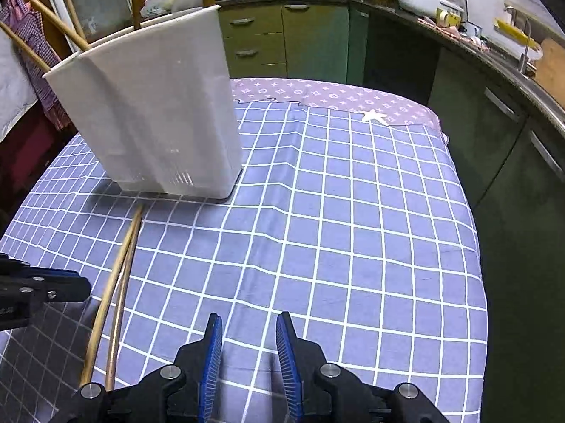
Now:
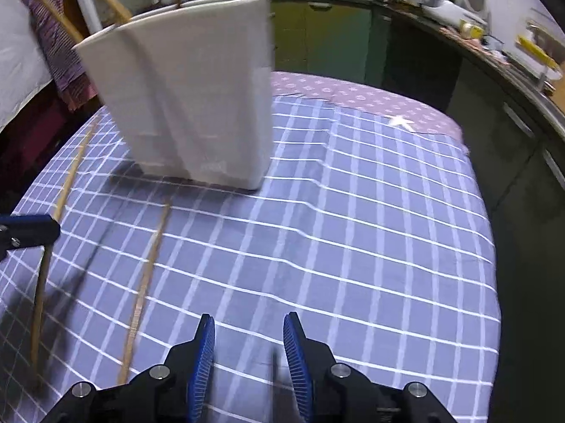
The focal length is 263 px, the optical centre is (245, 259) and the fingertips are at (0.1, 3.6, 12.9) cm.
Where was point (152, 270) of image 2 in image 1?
[127, 283]
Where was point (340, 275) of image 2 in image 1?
[313, 277]
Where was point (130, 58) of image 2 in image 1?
[94, 82]
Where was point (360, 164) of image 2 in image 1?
[331, 163]
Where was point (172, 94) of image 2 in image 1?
[136, 113]
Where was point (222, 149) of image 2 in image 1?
[186, 161]
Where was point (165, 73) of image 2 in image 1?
[127, 93]
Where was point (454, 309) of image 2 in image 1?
[435, 302]
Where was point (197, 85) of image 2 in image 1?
[155, 102]
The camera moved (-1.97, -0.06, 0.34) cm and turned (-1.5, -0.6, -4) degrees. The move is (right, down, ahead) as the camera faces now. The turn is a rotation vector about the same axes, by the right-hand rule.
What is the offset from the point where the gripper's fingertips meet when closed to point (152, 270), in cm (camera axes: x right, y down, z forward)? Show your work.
In image 1: (127, 283)
Lens distortion: too large to triangulate
Estimated depth ≈ 20.4 cm
Right of the camera ≈ -7.6 cm
Down from the camera ≈ 0.9 cm
From the fingertips = (right, down, depth) - fingertips = (-7.6, 0.9, 20.4) - (0.1, 3.6, 12.9) = (-7.7, -2.7, 7.5) cm
Would the fingertips close on that exact spot? no
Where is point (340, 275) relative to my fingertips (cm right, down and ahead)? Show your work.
In image 1: (313, 277)
Lens distortion: too large to triangulate
Estimated depth ≈ 18.4 cm
Right of the camera ≈ 7.0 cm
Down from the camera ≈ 1.2 cm
From the fingertips = (right, down, depth) - fingertips = (7.0, 1.2, 18.4) - (0.1, 3.6, 12.9) = (6.9, -2.4, 5.5) cm
Would the fingertips close on that exact spot? no
